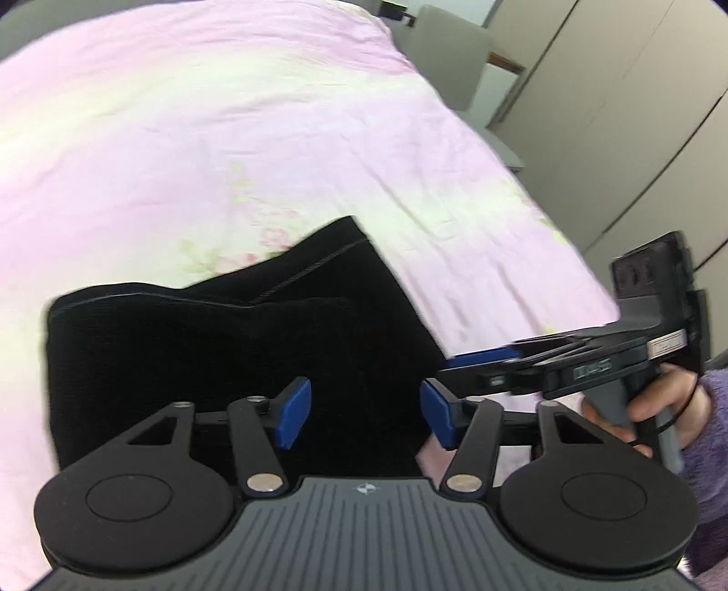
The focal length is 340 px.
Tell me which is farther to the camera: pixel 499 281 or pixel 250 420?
pixel 499 281

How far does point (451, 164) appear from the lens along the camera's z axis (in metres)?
0.577

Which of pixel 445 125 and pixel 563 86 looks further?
pixel 563 86

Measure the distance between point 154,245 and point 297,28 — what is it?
0.747 m

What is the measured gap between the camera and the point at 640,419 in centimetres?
15.5

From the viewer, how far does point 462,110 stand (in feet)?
4.226

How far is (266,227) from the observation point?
371 millimetres

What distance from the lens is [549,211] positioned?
5.009 ft

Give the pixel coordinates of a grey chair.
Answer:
(451,59)

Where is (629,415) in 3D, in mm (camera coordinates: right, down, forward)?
(173, 75, 161)

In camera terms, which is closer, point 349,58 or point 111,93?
point 111,93

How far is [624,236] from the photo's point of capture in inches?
45.67

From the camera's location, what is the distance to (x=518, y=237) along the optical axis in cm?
52.4

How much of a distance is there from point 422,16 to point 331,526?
1.341m

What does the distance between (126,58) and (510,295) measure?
87.2cm

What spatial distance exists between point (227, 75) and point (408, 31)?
903 millimetres

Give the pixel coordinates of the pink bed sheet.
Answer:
(205, 137)

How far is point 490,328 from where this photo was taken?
1.304 ft

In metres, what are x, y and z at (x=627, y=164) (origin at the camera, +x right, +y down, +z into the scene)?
(1.120, -0.584, 1.023)
